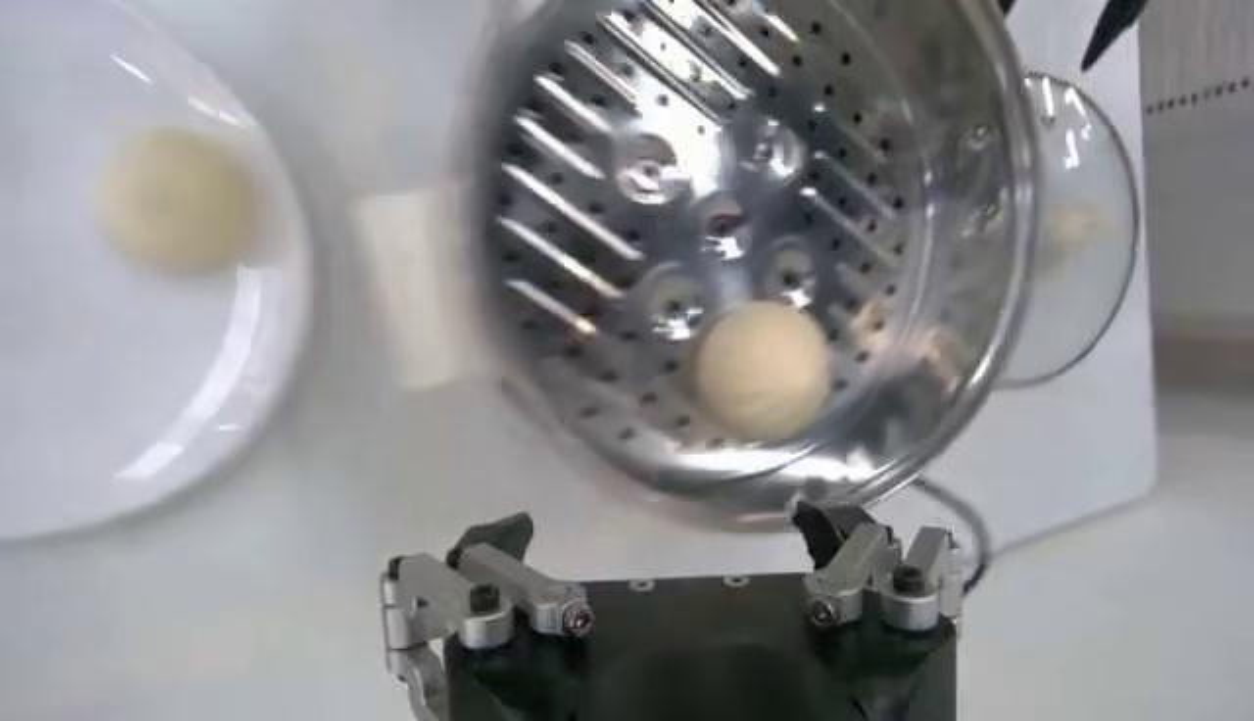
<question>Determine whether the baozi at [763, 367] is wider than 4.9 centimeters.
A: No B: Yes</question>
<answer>B</answer>
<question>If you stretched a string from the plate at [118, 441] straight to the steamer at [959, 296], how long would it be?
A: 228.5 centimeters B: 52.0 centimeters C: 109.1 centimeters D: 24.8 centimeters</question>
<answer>B</answer>
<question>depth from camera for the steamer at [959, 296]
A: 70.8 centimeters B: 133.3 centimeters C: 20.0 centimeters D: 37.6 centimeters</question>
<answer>D</answer>
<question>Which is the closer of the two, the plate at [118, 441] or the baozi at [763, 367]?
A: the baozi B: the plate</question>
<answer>A</answer>
